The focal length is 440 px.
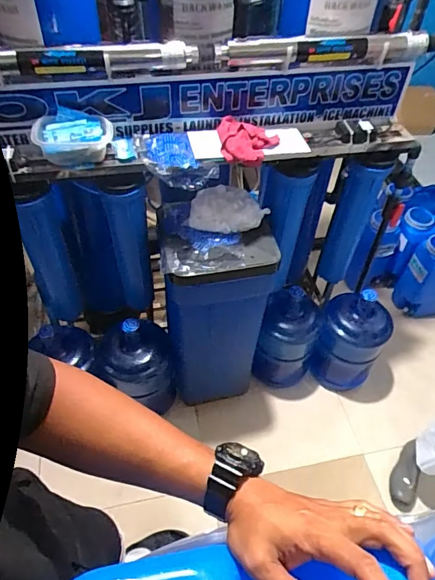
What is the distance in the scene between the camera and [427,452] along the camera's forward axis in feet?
4.573

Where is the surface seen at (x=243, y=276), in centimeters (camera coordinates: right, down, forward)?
(7.1, -3.7, 119.5)

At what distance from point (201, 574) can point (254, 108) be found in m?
1.064

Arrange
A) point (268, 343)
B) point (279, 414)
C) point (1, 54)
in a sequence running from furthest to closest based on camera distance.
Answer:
1. point (279, 414)
2. point (268, 343)
3. point (1, 54)

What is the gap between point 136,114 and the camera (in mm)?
1083

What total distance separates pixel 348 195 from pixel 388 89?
407 mm

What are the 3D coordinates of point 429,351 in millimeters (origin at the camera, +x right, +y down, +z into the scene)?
(926, 269, 1923)

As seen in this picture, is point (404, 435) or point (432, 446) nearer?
point (432, 446)

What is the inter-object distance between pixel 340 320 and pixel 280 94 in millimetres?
821

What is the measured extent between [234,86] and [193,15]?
0.590 feet

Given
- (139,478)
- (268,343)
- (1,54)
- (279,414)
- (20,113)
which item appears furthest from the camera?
(279,414)

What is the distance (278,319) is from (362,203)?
0.496 metres

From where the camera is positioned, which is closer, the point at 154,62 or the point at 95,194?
the point at 154,62

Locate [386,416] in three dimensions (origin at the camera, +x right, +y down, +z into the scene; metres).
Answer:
(0.653, 0.488, 1.695)

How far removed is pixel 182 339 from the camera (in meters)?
1.437

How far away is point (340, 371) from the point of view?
170.6 cm

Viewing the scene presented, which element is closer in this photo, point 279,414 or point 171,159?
point 171,159

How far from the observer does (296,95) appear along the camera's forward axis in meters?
1.140

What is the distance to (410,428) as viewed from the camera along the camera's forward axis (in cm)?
163.2

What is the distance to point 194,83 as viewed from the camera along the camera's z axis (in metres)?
1.051

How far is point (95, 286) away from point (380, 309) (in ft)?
3.369

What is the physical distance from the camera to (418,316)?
2.027m

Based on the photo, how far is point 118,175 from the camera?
3.515 ft
